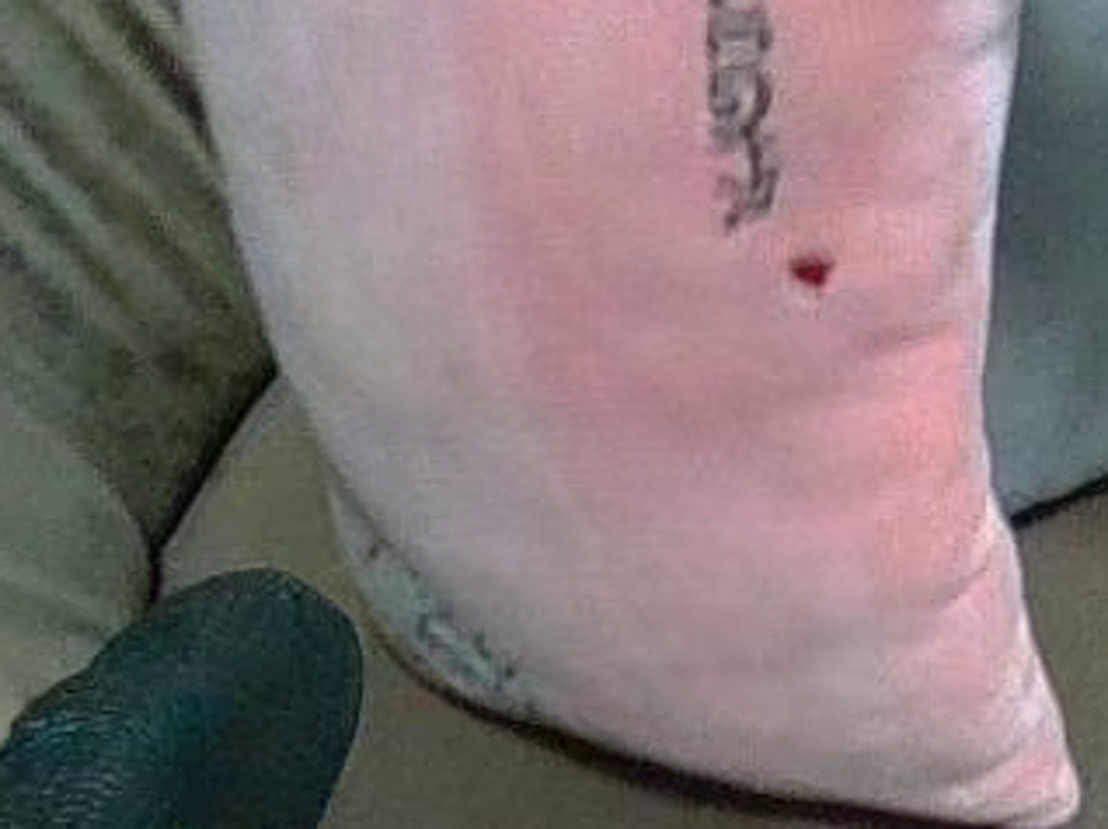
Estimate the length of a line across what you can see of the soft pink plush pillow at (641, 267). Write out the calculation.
Physical size ≈ 18.8 cm
Opposite edges: (258, 284), (986, 252)
Size in pixels = √((986 - 258)² + (284 - 252)²) = 729 px
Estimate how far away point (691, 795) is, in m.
0.509
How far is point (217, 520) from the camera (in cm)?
63.1
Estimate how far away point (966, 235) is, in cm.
32.6
